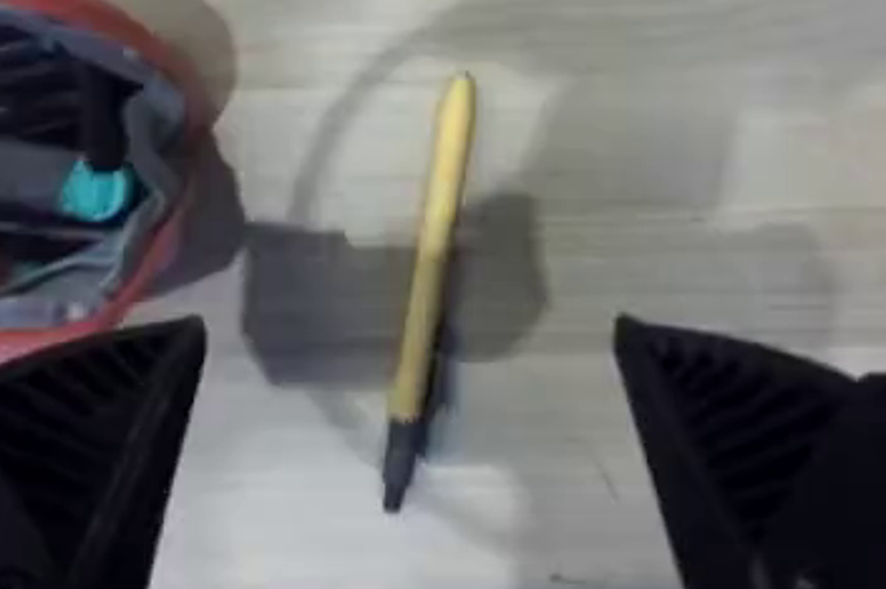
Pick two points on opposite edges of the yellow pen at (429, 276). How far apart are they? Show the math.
True size ≈ 14.9 cm
Edges: (391, 510), (462, 73)
Apparent size = √((462 - 391)² + (510 - 73)²) = 443 px
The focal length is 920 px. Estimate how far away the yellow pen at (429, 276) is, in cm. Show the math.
Depth = focal length × true size / apparent size = 920 × 14.9 / 443 = 30.9 cm
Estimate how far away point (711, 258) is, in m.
0.301
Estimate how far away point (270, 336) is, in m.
0.316
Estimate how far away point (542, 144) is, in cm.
30.0
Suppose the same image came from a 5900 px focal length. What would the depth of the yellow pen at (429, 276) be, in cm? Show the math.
Depth = focal length × true size / apparent size = 5900 × 14.9 / 443 = 198.4 cm
